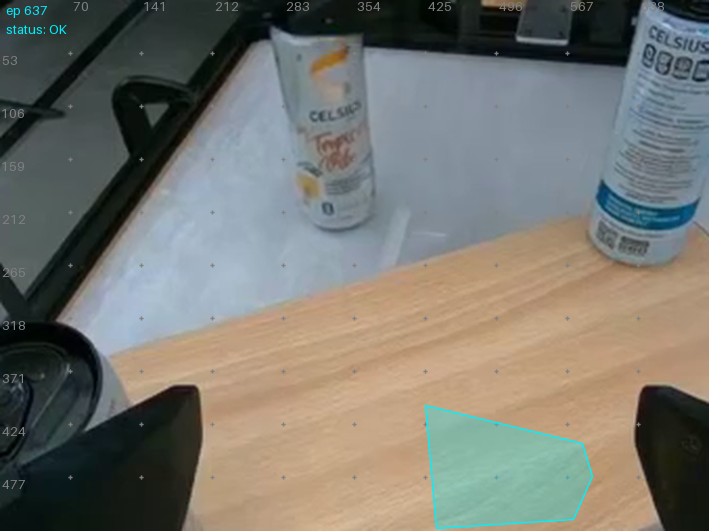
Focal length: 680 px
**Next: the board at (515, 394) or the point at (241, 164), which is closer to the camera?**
the board at (515, 394)

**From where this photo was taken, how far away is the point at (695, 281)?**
approx. 40.3 centimeters

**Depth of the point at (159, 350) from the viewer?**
approx. 39.3 centimeters

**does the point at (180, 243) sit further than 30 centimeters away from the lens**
yep

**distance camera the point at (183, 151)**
approx. 61.0 centimeters

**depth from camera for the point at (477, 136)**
approx. 60.1 centimeters

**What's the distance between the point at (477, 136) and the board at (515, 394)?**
approx. 30.5 centimeters

